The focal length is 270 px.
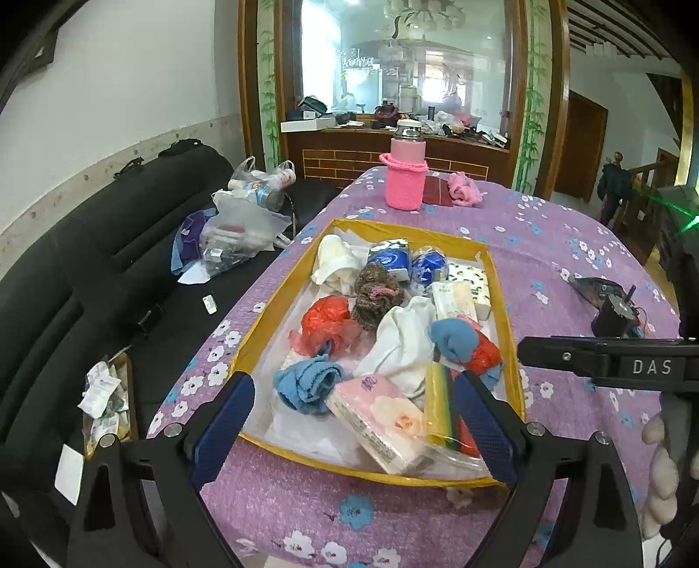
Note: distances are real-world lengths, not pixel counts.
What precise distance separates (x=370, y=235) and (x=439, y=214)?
20.5 centimetres

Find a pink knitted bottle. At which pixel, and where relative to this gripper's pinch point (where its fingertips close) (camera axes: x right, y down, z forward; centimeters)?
(404, 175), offset (10.0, -27.8, 35.3)

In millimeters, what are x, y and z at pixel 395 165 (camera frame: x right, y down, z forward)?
(79, -259, 471)

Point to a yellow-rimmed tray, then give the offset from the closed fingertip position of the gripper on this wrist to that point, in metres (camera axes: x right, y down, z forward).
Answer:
[280,302], offset (-0.076, -0.034, 0.146)

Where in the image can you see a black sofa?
(88, 280)

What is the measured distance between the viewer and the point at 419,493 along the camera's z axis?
15.8 cm

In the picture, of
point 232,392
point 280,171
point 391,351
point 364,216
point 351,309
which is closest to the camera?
point 232,392

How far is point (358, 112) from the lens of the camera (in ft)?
4.170

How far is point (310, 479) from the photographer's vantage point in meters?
0.166

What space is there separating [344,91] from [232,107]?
0.761m

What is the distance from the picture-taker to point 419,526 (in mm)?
138

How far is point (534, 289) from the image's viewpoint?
0.341 meters

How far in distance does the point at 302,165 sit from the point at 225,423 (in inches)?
59.92

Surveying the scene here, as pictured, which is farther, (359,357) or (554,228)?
(554,228)

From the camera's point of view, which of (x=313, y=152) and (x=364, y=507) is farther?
(x=313, y=152)

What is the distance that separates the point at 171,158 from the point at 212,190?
0.275m

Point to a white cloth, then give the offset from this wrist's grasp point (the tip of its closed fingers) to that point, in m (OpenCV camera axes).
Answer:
(402,345), offset (0.044, 0.005, 0.107)

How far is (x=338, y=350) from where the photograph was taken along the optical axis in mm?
247

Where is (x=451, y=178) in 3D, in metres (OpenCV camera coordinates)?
(0.250, -0.312, 0.612)

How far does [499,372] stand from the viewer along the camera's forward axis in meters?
0.218

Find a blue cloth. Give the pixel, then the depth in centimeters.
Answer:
[310,385], 18.9 centimeters

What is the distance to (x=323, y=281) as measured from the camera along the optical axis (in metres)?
0.307
